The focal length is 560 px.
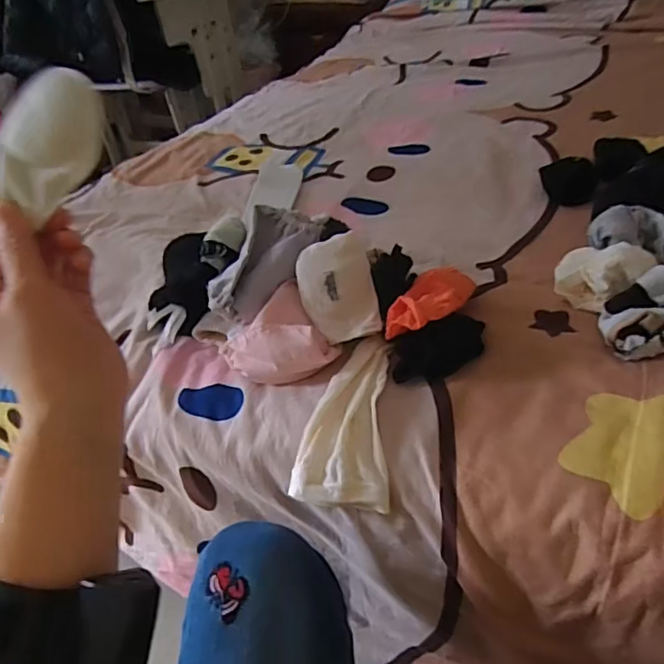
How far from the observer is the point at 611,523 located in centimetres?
39.7

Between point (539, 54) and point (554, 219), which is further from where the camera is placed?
point (539, 54)

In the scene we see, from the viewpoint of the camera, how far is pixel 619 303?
19.86 inches

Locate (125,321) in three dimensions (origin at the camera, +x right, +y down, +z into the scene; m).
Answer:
(-0.234, -0.012, 0.640)

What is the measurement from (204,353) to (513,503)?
0.333m

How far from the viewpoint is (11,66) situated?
1573 mm

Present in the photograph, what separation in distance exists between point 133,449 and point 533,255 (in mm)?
480

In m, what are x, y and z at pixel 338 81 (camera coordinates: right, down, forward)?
(0.014, -0.544, 1.226)

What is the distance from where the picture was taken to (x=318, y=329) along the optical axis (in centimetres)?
53.2

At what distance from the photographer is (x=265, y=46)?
6.467 ft

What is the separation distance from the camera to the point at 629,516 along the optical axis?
0.396m

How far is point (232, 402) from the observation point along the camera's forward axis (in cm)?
53.0

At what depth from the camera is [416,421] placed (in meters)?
0.474

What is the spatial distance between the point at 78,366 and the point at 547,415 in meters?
0.355

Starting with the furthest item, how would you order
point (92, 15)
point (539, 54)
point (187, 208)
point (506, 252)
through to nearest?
point (92, 15), point (539, 54), point (187, 208), point (506, 252)

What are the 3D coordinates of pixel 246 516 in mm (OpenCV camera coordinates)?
(-83, 179, 548)

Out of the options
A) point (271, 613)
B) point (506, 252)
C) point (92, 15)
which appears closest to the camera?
point (271, 613)

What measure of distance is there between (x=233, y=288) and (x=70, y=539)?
0.288 meters

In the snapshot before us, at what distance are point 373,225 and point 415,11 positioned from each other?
110.4 centimetres

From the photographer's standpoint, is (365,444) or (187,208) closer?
(365,444)

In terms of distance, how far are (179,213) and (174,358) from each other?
0.306m

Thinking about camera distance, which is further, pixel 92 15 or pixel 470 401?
pixel 92 15

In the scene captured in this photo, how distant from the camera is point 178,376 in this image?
22.15 inches
